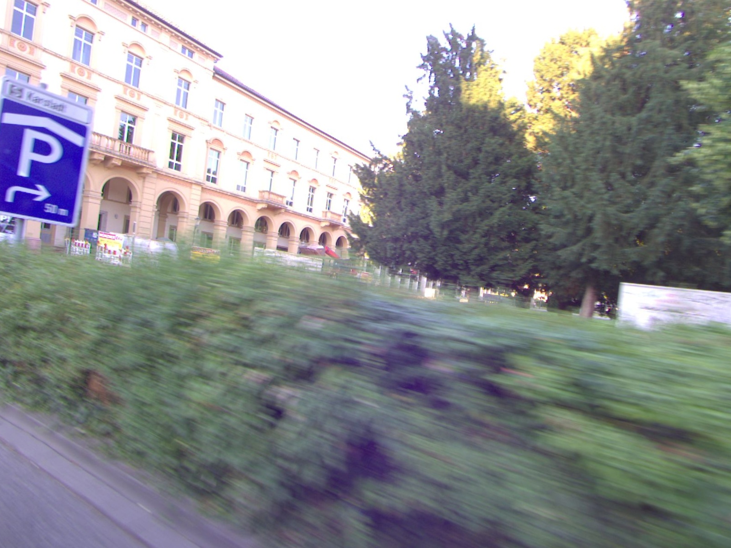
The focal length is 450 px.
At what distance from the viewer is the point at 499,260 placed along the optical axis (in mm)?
18507

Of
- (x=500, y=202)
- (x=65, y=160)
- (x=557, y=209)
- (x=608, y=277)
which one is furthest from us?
(x=500, y=202)

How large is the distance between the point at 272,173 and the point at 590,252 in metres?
35.7

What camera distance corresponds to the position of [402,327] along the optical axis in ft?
7.16

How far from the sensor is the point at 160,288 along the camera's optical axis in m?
3.28

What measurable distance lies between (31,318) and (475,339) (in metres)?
3.69

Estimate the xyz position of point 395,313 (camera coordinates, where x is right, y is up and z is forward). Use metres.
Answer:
(0.18, -0.22, 2.59)

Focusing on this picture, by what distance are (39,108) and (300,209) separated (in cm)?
4344

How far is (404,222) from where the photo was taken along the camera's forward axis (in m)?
18.5

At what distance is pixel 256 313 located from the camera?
2589 mm

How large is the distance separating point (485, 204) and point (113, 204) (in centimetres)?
3066

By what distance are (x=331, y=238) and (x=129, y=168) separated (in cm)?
2477

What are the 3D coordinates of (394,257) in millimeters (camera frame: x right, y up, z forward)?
(1277, 685, 19648)

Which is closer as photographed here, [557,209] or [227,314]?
[227,314]

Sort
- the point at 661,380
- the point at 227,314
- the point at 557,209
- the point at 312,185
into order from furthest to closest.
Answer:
the point at 312,185 → the point at 557,209 → the point at 227,314 → the point at 661,380

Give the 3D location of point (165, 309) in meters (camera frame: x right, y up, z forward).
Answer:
(-1.30, -0.22, 2.99)

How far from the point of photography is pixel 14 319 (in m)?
3.86

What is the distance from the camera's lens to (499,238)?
1978cm

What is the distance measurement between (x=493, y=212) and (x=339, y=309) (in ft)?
58.8

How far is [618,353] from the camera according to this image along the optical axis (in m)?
2.32

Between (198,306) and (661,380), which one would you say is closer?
(661,380)

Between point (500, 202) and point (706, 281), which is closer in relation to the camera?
point (706, 281)

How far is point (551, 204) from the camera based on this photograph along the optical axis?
53.5ft
